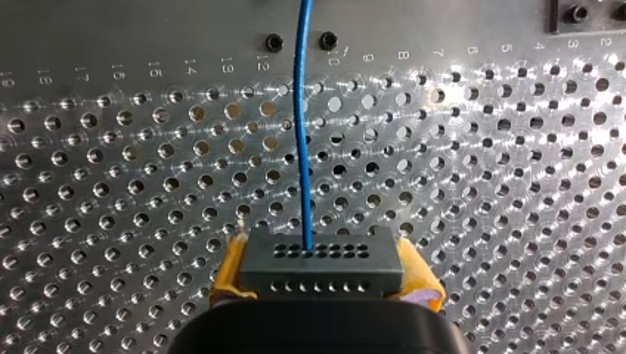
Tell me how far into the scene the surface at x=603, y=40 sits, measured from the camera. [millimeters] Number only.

260

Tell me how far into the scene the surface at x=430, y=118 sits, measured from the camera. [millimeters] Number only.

264

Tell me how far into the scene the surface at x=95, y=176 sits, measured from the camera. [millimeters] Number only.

259

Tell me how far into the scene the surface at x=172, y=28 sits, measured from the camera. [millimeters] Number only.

244

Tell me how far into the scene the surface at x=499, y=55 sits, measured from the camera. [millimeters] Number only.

259

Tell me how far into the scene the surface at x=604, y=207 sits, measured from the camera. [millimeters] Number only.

284

